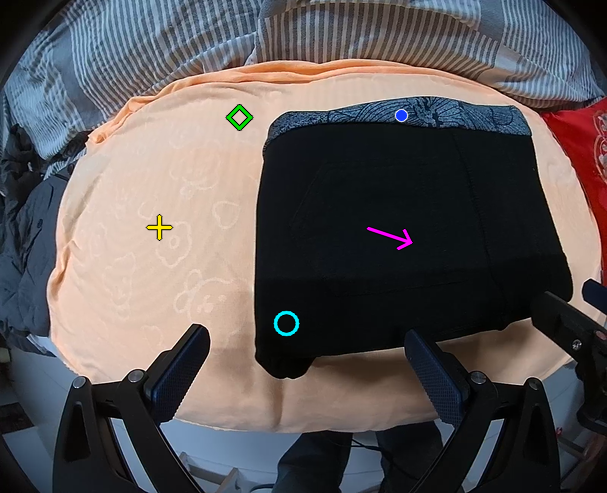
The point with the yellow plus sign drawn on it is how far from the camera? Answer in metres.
Roughly 0.241 metres from the viewpoint.
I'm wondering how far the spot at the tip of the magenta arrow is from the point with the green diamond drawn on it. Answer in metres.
0.290 metres or so.
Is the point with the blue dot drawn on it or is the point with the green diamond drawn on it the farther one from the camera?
The point with the green diamond drawn on it is the more distant one.
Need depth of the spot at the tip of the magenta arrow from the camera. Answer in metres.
Its depth is about 0.132 metres.
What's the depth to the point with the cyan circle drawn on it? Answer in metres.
The depth is 0.137 metres.
